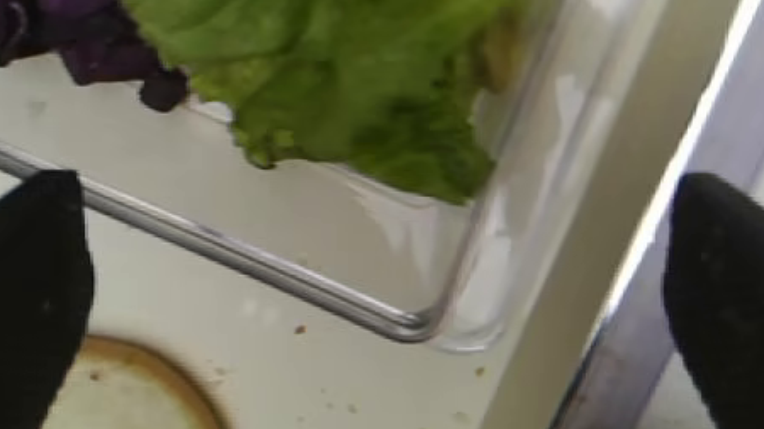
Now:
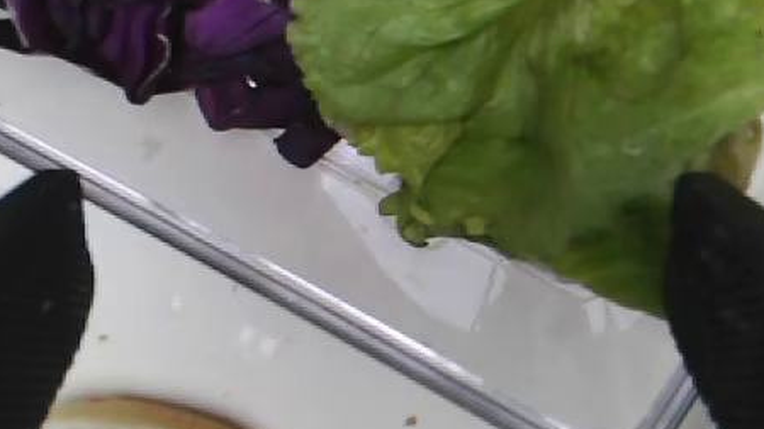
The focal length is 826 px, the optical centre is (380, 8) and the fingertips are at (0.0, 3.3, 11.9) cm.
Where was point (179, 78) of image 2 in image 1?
[41, 41]
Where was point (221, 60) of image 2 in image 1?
[77, 22]
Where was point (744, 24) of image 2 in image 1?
out of view
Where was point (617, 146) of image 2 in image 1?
[377, 55]
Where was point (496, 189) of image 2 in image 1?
[300, 105]
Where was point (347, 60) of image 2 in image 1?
[172, 8]
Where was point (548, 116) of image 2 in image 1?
[338, 39]
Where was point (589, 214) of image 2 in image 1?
[365, 115]
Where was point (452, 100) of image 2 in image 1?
[269, 35]
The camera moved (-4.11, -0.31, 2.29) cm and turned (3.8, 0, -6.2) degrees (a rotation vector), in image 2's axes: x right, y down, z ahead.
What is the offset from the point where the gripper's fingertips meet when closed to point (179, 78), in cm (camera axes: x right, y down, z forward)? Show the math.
Same point in image 1: (41, 41)
Lens distortion: small
Corrected for the turn = (41, 41) rotated by (-3.8, 0, 6.2) degrees = (35, 59)
Shift in x = 35 - 179 = -144 px
Pixels from centre = 35 - 380 = -345 px
Depth = (focal length × move right - pixels from centre × move ahead) / shift = (826 × (-4.11) - (-345) × 2.29) / (-144) = (-3394.86 - (-790.05)) / (-144) = -2604.81 / (-144) = 18.1 cm
Right of the camera = (x - centre x) × depth / focal length = (179 - 380) × 18.1 / 826 = -4.4 cm
Down from the camera = (y - centre y) × depth / focal length = (78 - 8) × 18.1 / 826 = 1.5 cm
Offset = (right, down, depth) - fingertips = (-4.4, 1.5, 18.1) - (0.0, 3.3, 11.9) = (-4.4, -1.8, 6.2) cm
If I closed now, would that point be between the fingertips? no
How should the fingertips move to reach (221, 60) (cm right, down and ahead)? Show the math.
Same point in image 1: (77, 22)
Lens distortion: small
Corrected for the turn = (77, 22) rotated by (-3.8, 0, 6.2) degrees = (74, 44)
Shift in x = 74 - 221 = -147 px
Pixels from centre = 74 - 380 = -306 px
Depth = (focal length × move right - pixels from centre × move ahead) / shift = (826 × (-4.11) - (-306) × 2.29) / (-147) = (-3394.86 - (-700.74)) / (-147) = -2694.12 / (-147) = 18.3 cm
Right of the camera = (x - centre x) × depth / focal length = (221 - 380) × 18.3 / 826 = -3.5 cm
Down from the camera = (y - centre y) × depth / focal length = (60 - 8) × 18.3 / 826 = 1.2 cm
Offset = (right, down, depth) - fingertips = (-3.5, 1.2, 18.3) - (0.0, 3.3, 11.9) = (-3.5, -2.1, 6.4) cm
If I closed now, would that point be between the fingertips? no
